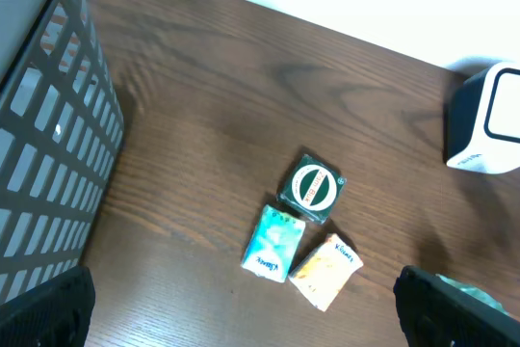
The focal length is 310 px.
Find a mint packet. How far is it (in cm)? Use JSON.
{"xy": [279, 229], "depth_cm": 35.5}
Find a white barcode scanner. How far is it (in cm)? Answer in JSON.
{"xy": [497, 105], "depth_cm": 37.0}
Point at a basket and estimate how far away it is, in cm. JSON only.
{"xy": [29, 120], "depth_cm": 16.5}
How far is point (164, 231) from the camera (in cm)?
37.3
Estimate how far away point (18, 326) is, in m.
0.069
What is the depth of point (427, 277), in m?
0.082
